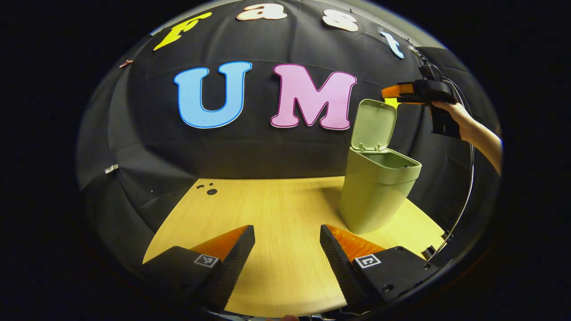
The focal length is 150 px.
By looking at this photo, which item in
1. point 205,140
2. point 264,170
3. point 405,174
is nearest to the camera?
point 405,174

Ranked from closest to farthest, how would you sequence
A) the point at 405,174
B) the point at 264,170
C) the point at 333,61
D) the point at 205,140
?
the point at 405,174, the point at 333,61, the point at 205,140, the point at 264,170

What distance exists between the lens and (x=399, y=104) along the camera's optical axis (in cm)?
52.7

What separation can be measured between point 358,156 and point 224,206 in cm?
53.1

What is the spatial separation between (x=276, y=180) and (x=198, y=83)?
25.08 inches

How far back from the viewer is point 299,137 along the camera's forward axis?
593mm

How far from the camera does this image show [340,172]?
745 mm

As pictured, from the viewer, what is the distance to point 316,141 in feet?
2.020

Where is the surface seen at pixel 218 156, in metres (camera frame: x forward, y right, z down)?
(0.611, -0.314, -0.042)

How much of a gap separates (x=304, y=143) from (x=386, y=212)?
45.5cm

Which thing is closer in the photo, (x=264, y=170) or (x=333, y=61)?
(x=333, y=61)

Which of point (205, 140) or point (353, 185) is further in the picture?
point (205, 140)

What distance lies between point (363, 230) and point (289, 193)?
365 mm

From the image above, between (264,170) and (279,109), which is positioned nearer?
(279,109)

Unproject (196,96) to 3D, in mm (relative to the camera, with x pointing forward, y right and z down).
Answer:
(419, -353, -301)

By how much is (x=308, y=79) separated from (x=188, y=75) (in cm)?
48.0

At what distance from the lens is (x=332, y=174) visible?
74.5cm

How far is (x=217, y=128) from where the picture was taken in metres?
0.526

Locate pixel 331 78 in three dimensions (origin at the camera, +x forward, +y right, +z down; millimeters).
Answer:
(448, 178, -387)

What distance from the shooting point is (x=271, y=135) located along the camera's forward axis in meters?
0.577

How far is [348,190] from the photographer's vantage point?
1.493ft

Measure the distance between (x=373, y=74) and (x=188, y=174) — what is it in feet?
3.546

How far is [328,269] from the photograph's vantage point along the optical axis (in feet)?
0.892
